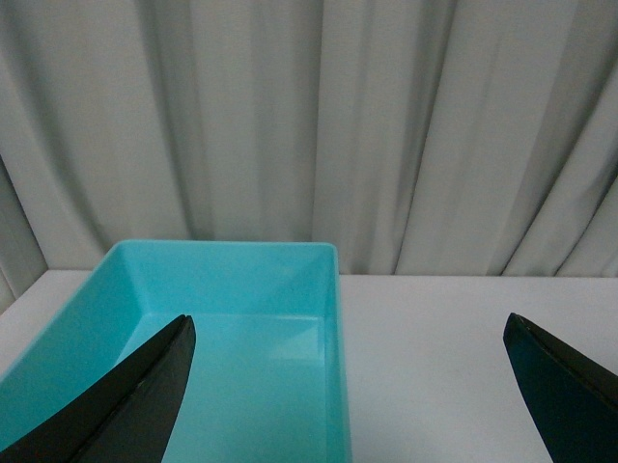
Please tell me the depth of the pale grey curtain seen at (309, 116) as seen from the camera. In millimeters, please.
428 millimeters.
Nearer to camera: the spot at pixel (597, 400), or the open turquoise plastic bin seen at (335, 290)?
The spot at pixel (597, 400).
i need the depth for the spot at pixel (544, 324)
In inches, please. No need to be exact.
18 inches.
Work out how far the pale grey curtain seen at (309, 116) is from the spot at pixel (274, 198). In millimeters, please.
110 millimeters.
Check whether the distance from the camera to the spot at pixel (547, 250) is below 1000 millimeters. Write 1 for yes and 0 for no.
1
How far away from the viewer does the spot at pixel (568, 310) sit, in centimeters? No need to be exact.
49 centimeters.
